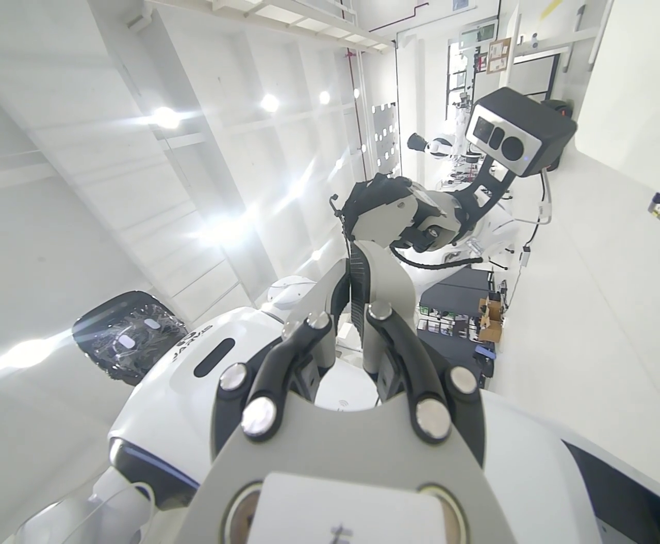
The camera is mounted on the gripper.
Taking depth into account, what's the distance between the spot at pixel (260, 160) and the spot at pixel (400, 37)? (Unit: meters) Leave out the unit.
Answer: 4.7
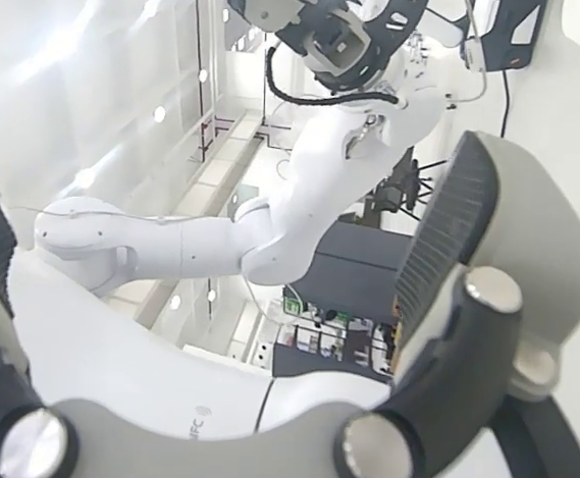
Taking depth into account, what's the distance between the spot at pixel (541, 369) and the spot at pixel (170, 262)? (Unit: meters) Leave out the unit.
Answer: 0.6
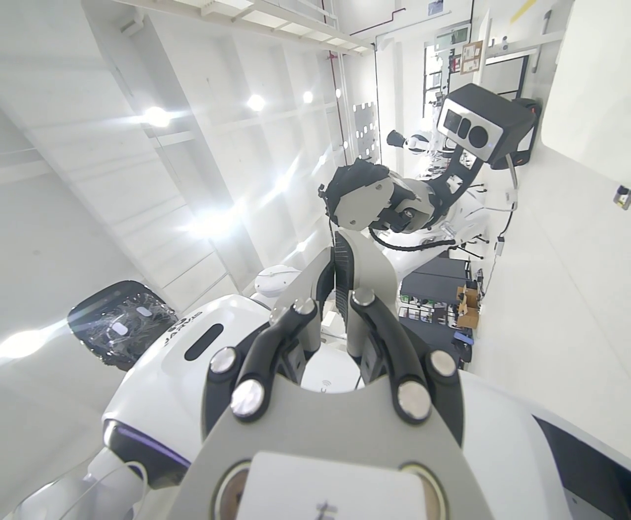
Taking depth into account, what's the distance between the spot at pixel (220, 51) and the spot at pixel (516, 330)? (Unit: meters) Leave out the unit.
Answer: 5.9
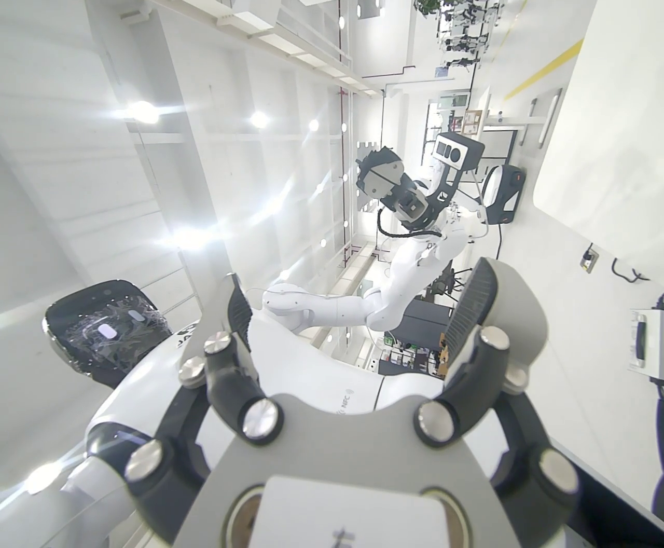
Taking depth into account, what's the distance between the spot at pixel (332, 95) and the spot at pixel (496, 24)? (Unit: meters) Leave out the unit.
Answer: 4.0
